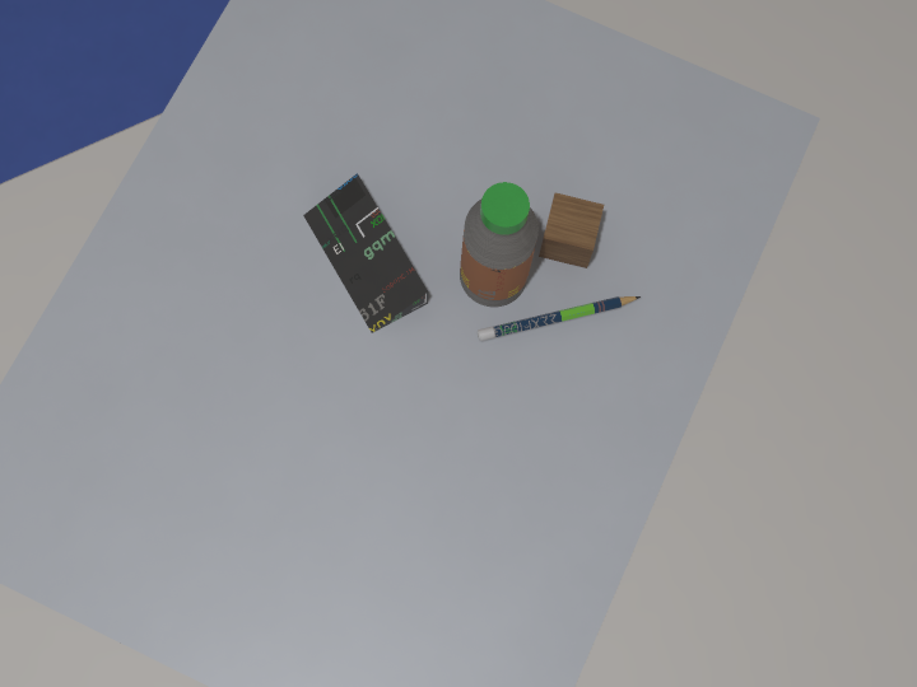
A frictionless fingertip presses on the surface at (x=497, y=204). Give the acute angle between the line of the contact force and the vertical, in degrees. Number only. 0
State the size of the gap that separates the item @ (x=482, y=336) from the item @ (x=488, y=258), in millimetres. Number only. 14
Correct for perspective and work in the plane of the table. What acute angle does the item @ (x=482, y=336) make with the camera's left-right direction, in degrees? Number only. 15
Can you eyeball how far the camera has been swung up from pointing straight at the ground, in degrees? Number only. 17
